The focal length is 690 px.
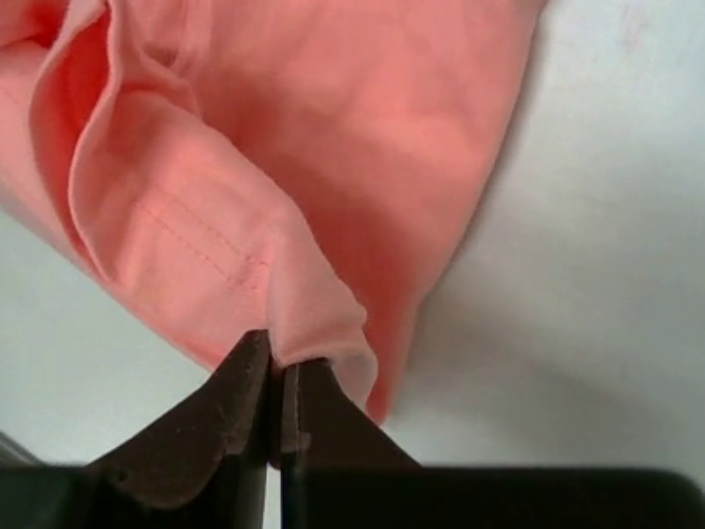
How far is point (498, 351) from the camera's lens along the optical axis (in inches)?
8.98

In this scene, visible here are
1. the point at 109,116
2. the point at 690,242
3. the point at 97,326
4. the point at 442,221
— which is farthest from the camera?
the point at 97,326

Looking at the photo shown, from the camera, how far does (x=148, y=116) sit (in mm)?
172

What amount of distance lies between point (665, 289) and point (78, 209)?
161 millimetres

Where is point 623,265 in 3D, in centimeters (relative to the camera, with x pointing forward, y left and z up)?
(20.4, -7.8, 0.0)

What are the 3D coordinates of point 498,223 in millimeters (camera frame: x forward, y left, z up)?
(218, -45, 13)

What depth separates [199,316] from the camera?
15.8 cm

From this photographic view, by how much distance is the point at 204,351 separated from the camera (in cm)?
15.8

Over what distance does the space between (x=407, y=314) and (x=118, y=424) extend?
0.591 ft

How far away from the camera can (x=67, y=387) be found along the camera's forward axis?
346mm

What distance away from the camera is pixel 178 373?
0.303m

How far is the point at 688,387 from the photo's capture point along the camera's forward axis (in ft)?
0.667

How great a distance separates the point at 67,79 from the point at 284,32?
0.082m

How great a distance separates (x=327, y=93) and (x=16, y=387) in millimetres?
257

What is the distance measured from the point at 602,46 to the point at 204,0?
13.4 centimetres

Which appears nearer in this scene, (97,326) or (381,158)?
(381,158)

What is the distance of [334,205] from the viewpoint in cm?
23.5

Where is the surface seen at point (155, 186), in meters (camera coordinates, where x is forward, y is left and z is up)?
(0.167, 0.049, 0.019)

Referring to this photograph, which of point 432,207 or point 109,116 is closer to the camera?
point 109,116

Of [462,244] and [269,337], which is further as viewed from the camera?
[462,244]

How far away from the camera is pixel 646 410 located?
0.210 meters

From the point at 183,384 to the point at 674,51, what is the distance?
0.228 metres

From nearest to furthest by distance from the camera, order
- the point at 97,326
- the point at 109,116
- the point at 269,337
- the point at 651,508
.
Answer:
the point at 651,508 → the point at 269,337 → the point at 109,116 → the point at 97,326
